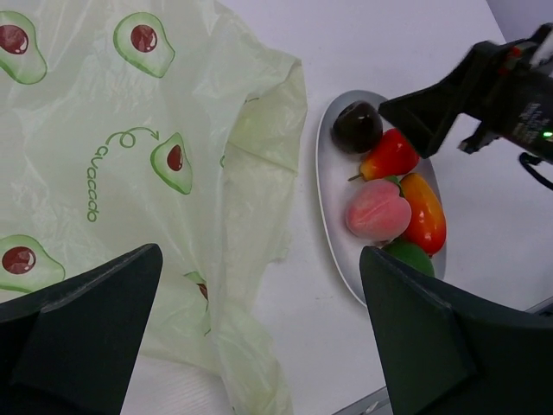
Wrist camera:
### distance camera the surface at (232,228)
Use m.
About 0.391 m

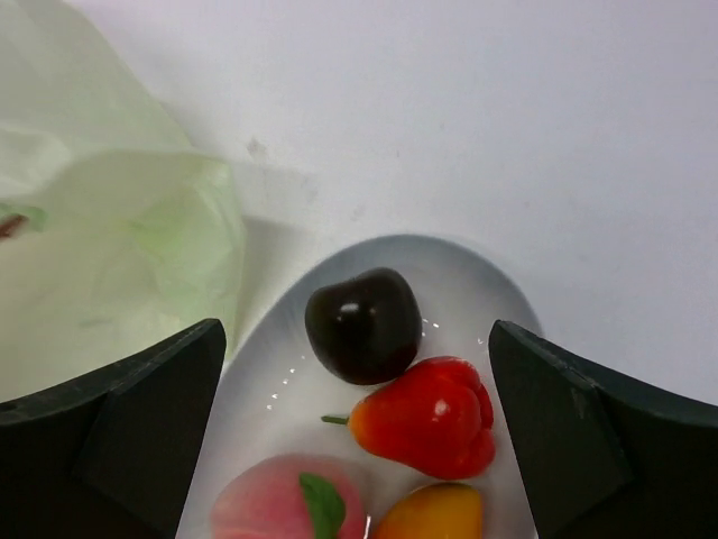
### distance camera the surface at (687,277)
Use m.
About 0.263 m

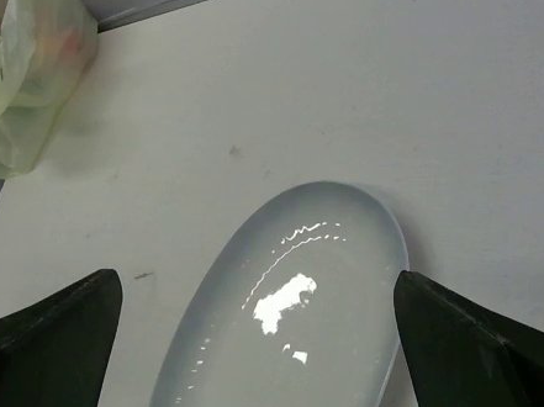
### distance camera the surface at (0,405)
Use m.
About 0.079 m

